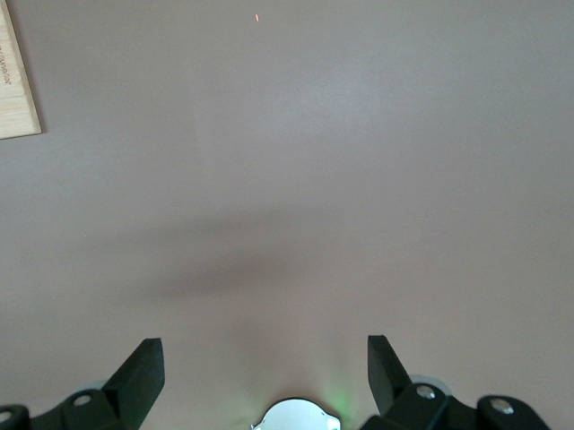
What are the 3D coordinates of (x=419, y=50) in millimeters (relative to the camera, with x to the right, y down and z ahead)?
(222, -283, 587)

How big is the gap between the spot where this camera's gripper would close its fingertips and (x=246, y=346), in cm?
58.1

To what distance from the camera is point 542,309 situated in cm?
67.6

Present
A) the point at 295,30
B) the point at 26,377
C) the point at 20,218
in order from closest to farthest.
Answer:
the point at 295,30
the point at 20,218
the point at 26,377

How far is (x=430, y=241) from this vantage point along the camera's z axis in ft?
2.144

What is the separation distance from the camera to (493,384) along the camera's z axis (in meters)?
0.711

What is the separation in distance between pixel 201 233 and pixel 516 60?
2.078 feet

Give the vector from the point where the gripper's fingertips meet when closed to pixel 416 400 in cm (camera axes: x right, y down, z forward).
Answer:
(4.8, -0.6, -6.3)

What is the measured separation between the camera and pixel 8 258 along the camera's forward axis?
0.670 meters

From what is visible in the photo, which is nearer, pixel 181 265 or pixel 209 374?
pixel 181 265

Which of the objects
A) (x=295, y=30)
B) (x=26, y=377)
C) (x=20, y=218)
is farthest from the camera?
(x=26, y=377)

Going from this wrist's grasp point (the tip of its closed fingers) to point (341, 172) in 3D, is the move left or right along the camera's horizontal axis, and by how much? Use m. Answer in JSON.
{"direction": "right", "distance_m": 0.105}

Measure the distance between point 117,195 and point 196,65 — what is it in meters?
0.279

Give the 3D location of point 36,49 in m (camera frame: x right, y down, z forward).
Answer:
(-0.438, -0.289, 0.596)

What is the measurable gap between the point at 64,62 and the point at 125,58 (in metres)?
0.108

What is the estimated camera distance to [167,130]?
62.0 cm

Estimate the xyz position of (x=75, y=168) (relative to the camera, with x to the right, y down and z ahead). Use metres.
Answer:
(-0.394, -0.088, 0.635)

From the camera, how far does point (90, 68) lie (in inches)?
23.66

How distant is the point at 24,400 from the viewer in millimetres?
733

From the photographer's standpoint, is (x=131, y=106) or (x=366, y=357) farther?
(x=366, y=357)

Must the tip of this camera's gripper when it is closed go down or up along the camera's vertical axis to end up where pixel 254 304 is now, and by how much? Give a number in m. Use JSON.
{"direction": "down", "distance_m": 0.113}

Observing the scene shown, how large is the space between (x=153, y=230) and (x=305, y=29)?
17.81 inches

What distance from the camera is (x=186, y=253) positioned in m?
0.665

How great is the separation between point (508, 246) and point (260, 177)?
1.596 feet

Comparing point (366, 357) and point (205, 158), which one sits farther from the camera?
point (366, 357)

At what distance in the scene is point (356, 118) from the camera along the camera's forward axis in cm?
61.1

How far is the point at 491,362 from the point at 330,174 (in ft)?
1.669
